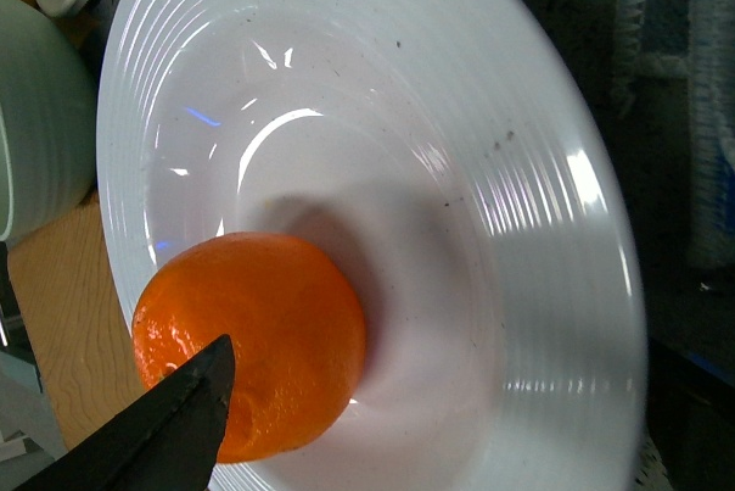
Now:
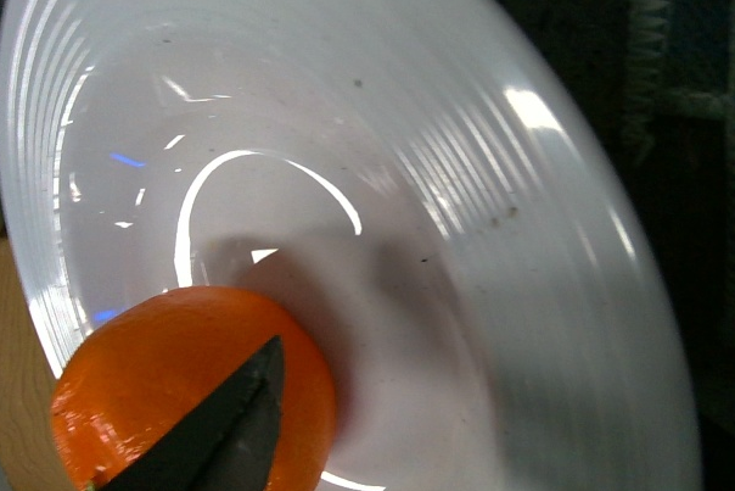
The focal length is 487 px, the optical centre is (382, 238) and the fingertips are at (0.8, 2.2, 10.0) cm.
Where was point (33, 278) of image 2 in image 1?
[115, 225]
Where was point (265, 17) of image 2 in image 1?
out of view
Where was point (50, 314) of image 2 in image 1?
[126, 260]
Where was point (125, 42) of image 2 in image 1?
[217, 22]
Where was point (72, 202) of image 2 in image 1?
[154, 159]
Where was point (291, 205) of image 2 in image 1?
[338, 162]
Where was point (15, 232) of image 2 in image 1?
[103, 182]
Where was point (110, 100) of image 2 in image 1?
[196, 72]
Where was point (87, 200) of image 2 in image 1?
[167, 156]
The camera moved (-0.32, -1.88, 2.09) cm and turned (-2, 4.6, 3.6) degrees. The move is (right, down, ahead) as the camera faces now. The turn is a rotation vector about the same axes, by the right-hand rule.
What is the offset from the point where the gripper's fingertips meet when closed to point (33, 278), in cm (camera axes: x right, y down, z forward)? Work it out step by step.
In image 1: (115, 225)
Lens distortion: small
With the camera's turn undone = (115, 225) rotated by (2, -4.6, -3.6) degrees = (61, 226)
Parallax in y = 226 − 278 = -52 px
Pixels from centre = 226 − 238 = -12 px
Depth = (focal length × move down − pixels from centre × move ahead) / parallax = (487 × (-1.88) − (-12) × 2.09) / (-52) = (-915.56 − (-25.08)) / (-52) = -890.48 / (-52) = 17.1 cm
Right of the camera = (x − centre x) × depth / focal length = (33 − 382) × 17.1 / 487 = -12.3 cm
Down from the camera = (y − centre y) × depth / focal length = (278 − 238) × 17.1 / 487 = 1.4 cm
Offset = (right, down, depth) − fingertips = (-12.3, 1.4, 17.1) − (0.8, 2.2, 10.0) = (-13.1, -0.8, 7.1) cm
Between the fingers? no
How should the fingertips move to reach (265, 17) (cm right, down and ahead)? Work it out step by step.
In image 1: out of view, so can't triangulate
Depth by eye ≈ 8.2 cm
Right of the camera = (x − centre x) × depth / focal length = (265 − 382) × 8.2 / 487 = -2.0 cm
Down from the camera = (y − centre y) × depth / focal length = (17 − 238) × 8.2 / 487 = -3.7 cm
Offset = (right, down, depth) − fingertips = (-2.0, -3.7, 8.2) − (0.8, 2.2, 10.0) = (-2.8, -5.9, -1.8) cm
Between the fingers? no
